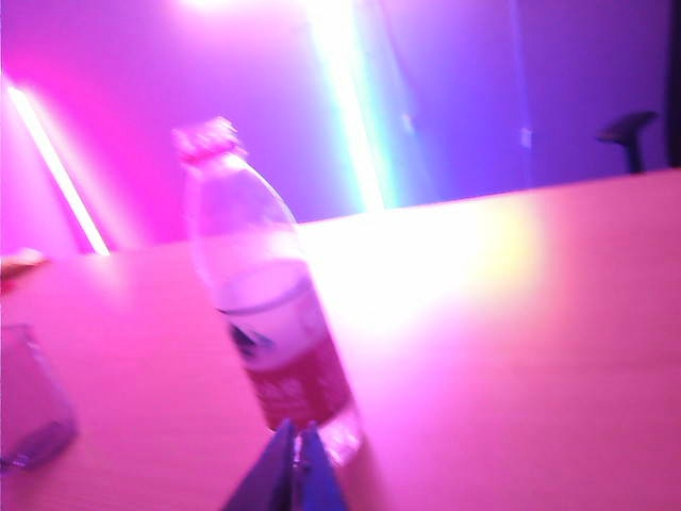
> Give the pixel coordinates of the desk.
(511,352)
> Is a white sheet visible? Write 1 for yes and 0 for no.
0
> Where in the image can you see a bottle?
(267,309)
